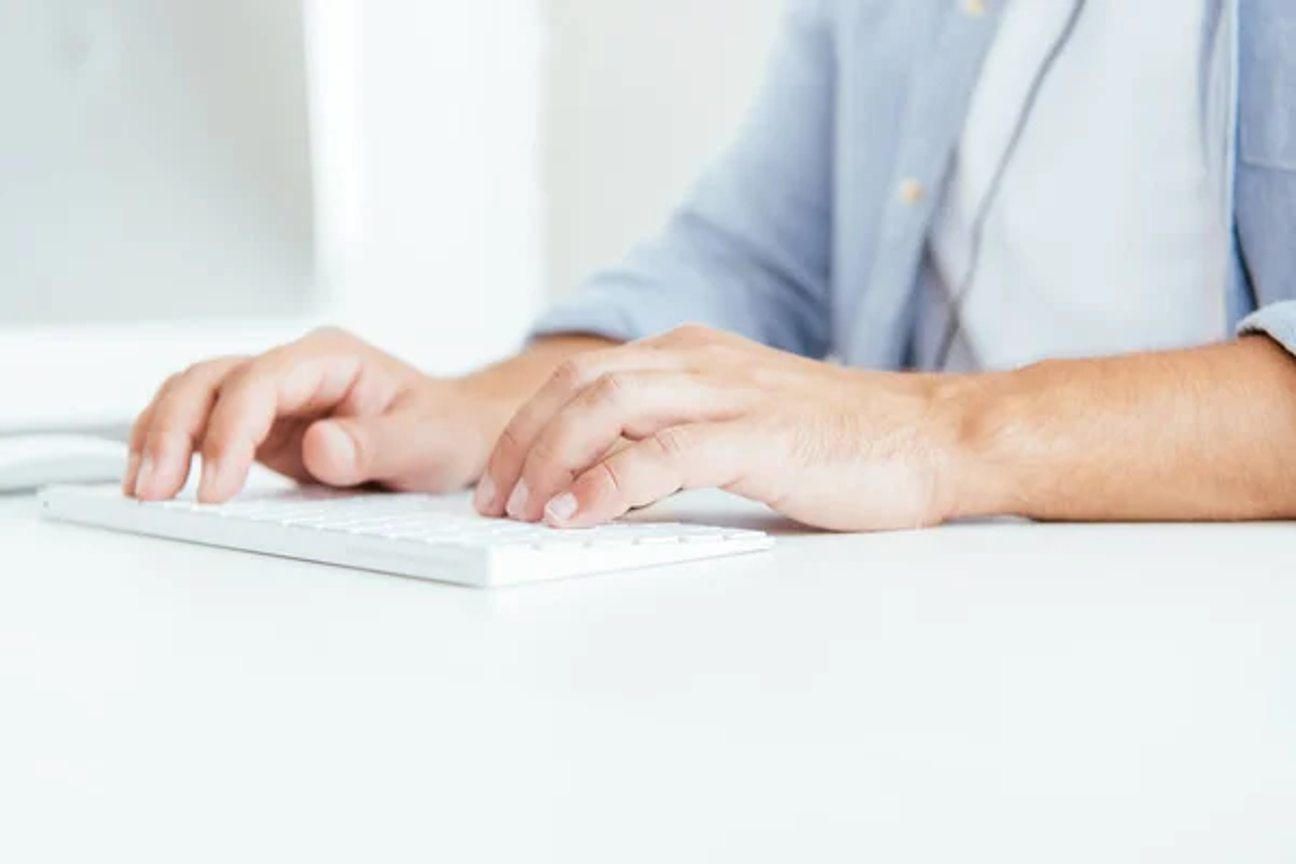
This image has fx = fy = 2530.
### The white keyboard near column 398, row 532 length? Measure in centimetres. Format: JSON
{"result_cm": 27.0}

